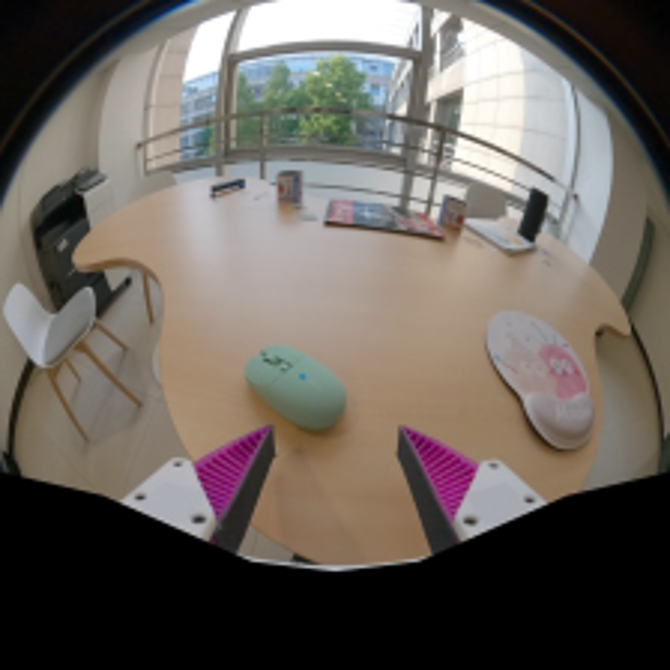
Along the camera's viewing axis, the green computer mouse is 207 mm out.
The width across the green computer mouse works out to 51 mm.
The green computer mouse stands 34 mm high.
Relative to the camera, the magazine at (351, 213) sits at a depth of 585 mm.
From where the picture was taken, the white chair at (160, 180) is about 1180 mm away.
